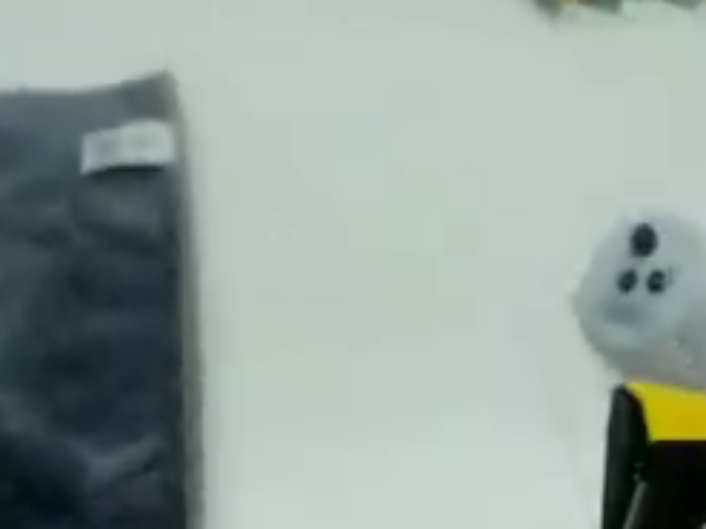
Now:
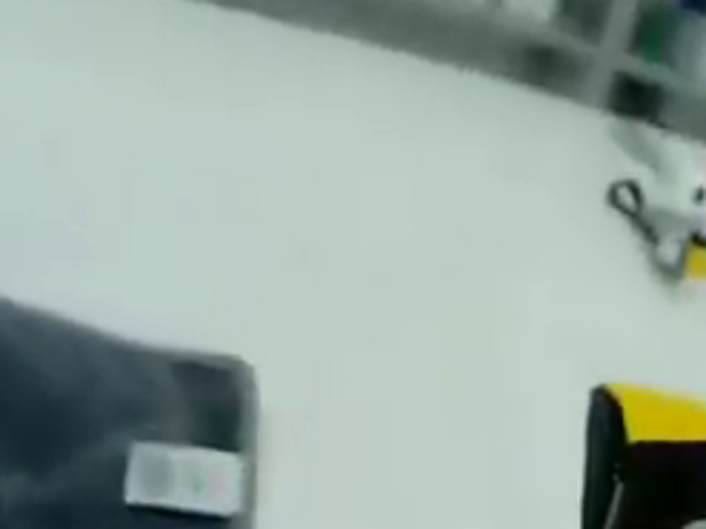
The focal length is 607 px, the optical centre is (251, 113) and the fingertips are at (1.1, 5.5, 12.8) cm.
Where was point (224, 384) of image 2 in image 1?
[154, 95]
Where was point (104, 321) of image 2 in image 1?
[48, 84]
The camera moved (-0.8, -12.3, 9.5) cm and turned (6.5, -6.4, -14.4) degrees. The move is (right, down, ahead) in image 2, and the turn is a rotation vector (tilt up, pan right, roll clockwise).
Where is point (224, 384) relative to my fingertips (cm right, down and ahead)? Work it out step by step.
Match in image 1: (154, 95)
Lens distortion: too large to triangulate
Estimated depth ≈ 30.0 cm
Right of the camera ≈ -1.5 cm
Down from the camera ≈ 14.4 cm
From the fingertips = (right, down, depth) - fingertips = (-1.5, 14.4, 30.0) - (1.1, 5.5, 12.8) = (-2.6, 8.9, 17.2) cm
Between the fingers? no
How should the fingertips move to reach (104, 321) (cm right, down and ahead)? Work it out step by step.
Match in image 1: (48, 84)
Lens distortion: too large to triangulate
Estimated depth ≈ 33.1 cm
Right of the camera ≈ -8.6 cm
Down from the camera ≈ 12.1 cm
From the fingertips = (right, down, depth) - fingertips = (-8.6, 12.1, 33.1) - (1.1, 5.5, 12.8) = (-9.7, 6.6, 20.3) cm
Between the fingers? no
